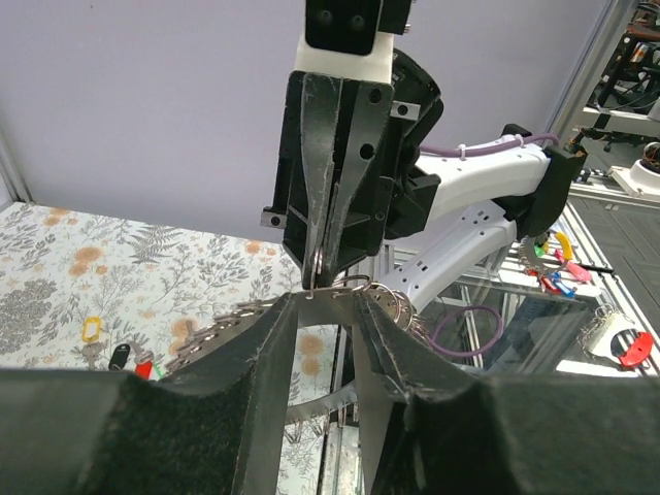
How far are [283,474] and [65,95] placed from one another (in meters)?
0.75

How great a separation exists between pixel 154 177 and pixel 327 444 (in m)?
0.62

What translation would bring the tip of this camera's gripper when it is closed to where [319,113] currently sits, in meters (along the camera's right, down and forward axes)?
(-0.003, -0.093, 0.066)

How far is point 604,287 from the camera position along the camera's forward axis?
0.85 metres

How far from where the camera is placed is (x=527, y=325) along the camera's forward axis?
0.74m

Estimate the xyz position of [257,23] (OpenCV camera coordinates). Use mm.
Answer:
(-118, -359, 622)

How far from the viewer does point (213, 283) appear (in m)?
0.72

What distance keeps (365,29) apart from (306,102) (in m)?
0.06

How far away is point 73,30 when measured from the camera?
25.90 inches

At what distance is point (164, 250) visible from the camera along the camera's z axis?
2.530ft

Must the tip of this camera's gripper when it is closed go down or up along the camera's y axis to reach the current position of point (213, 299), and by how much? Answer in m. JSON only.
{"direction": "down", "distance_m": 0.062}

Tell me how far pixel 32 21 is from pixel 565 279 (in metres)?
1.10

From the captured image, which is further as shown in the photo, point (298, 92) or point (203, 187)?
point (203, 187)

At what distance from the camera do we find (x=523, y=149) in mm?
445

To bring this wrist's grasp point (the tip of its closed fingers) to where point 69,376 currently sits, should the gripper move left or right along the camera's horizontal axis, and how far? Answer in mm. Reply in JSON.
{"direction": "left", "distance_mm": 19}

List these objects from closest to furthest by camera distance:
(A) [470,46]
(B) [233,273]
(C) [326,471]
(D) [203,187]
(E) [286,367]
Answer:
(E) [286,367], (C) [326,471], (A) [470,46], (B) [233,273], (D) [203,187]

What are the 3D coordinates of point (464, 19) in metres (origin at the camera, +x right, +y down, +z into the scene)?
(0.196, -0.346, 0.588)

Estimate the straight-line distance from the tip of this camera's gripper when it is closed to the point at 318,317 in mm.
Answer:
25

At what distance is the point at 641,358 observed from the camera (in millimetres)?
694

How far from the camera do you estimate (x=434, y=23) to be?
0.59 m

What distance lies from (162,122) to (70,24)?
0.646 ft

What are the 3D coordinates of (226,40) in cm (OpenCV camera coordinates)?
(-17.1, -34.2, 64.2)

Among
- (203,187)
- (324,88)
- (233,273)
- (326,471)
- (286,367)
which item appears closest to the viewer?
(286,367)

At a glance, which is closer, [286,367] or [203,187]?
[286,367]

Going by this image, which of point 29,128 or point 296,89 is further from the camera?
point 29,128

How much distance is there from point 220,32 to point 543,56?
507mm

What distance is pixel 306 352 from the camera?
2.063ft
